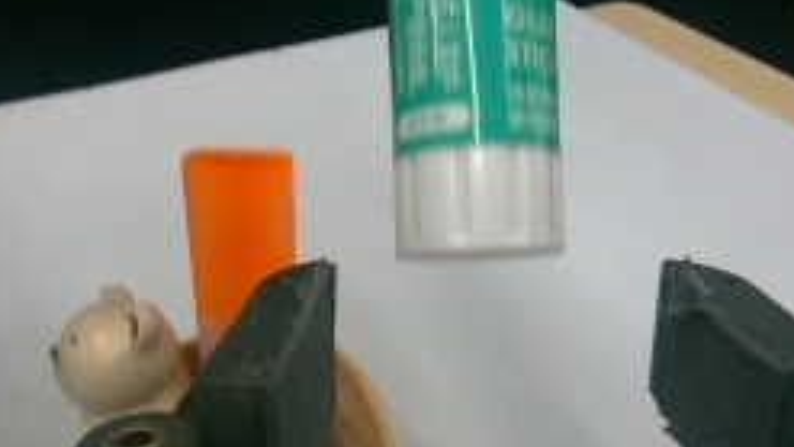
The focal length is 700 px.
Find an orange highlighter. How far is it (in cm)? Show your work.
Location: (236, 181)
Edge pixels: (190, 255), (295, 244)
Size in the image = √((295 - 190)² + (255 - 244)²) = 106 px
Real size ≈ 2.3 cm
Distance from the camera = focal length · real size / size in the image = 700 · 2.3 / 106 = 15.2 cm
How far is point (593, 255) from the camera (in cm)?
33.2
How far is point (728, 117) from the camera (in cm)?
43.8
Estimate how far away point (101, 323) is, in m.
0.150
